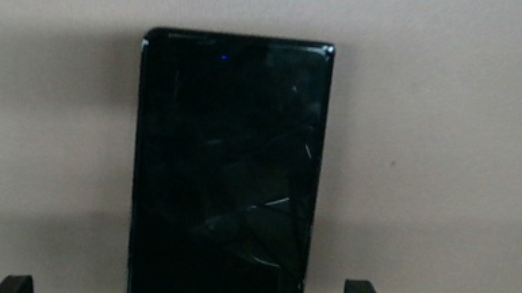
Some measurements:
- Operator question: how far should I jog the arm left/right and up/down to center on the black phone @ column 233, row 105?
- 0.014m to the right, then 0.054m up.
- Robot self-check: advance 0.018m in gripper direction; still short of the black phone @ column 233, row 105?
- Yep.
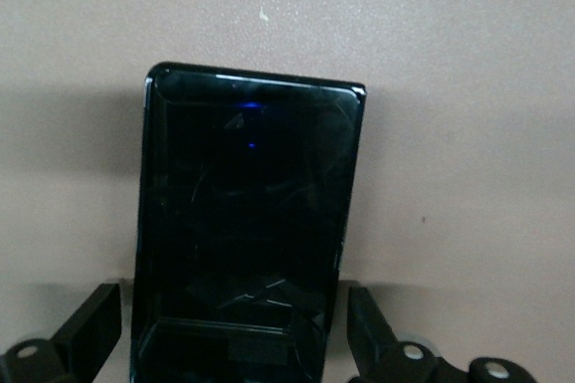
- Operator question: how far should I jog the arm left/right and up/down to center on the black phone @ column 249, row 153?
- 0.007m to the right, then 0.064m up.
